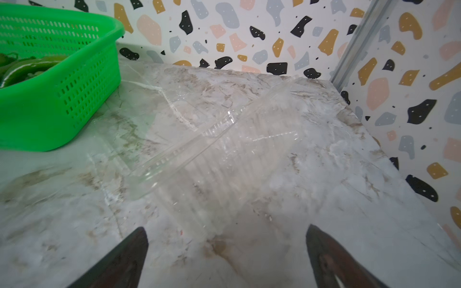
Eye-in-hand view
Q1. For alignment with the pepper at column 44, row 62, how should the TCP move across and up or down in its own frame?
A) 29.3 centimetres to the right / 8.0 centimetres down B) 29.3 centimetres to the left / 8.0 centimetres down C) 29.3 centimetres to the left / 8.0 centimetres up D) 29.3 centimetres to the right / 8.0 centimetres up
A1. C

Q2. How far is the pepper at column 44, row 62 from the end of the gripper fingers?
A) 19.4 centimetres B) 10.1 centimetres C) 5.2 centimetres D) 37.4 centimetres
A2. D

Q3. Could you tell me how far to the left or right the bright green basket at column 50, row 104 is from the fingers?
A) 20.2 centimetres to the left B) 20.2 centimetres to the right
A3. A

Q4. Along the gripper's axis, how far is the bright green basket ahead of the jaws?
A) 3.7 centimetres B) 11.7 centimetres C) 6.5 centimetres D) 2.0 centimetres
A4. B

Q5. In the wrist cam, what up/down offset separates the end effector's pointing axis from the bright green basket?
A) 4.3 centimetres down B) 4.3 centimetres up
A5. B

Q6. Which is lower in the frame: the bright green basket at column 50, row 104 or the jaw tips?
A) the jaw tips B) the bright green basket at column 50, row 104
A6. A

